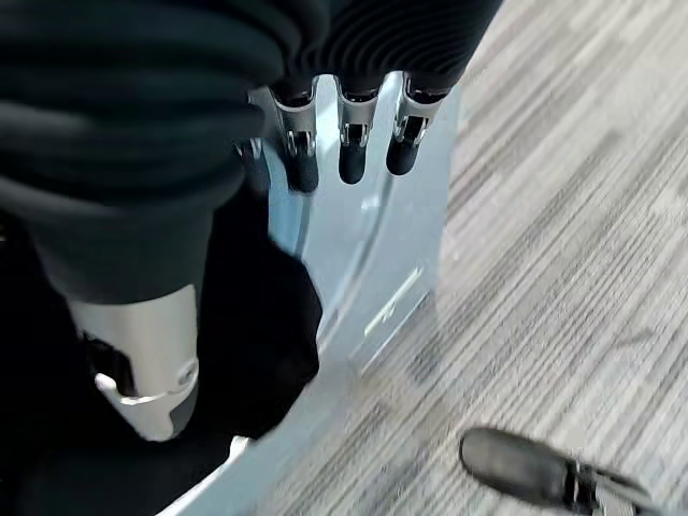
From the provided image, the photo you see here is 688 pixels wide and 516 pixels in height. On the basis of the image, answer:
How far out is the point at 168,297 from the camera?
2.42 inches

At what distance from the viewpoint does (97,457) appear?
0.484 feet

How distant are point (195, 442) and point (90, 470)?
4.4 cm

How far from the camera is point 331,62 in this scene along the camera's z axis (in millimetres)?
80

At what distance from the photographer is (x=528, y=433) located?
0.413m

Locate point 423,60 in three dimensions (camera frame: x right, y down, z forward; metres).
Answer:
(0.023, -0.052, 0.082)

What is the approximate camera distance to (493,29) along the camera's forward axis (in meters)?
0.687

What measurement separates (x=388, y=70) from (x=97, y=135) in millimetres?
70

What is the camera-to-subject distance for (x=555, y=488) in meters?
0.375

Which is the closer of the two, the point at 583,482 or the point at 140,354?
the point at 140,354

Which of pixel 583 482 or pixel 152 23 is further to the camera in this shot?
pixel 583 482

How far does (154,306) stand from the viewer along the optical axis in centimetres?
6.1

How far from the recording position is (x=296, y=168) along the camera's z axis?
14.3cm

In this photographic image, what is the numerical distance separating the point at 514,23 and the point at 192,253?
89.5 cm

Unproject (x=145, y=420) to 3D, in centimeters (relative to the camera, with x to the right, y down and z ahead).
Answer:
(-4.1, 3.3, 7.6)

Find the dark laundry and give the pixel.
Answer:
(259,323)

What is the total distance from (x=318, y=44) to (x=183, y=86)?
0.122ft

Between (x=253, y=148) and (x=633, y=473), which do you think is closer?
(x=253, y=148)
